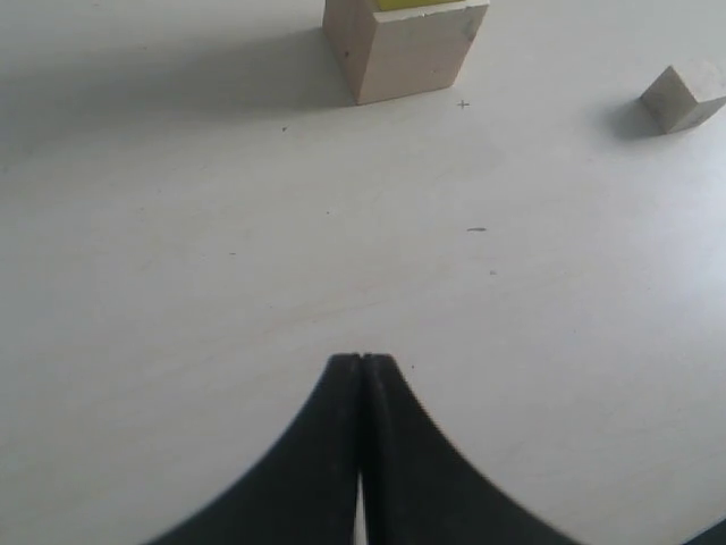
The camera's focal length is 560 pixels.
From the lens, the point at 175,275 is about 33 centimeters away.
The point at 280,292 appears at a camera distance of 34 centimeters.
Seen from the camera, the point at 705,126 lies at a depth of 45 centimeters.
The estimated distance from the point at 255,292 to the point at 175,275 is 5 centimeters.
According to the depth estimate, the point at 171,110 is 38 centimeters from the camera.
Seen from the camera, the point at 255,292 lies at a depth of 34 centimeters.
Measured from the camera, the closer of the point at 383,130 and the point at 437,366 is the point at 437,366.
